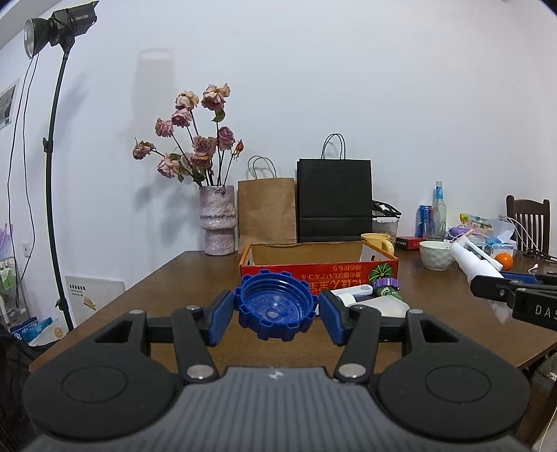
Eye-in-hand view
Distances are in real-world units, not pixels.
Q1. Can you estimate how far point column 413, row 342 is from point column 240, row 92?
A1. 1.029 metres

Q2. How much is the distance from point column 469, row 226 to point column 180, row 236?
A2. 1.204 metres

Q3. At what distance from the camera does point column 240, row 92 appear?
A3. 0.901 metres

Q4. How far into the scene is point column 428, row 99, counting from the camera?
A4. 0.879 metres

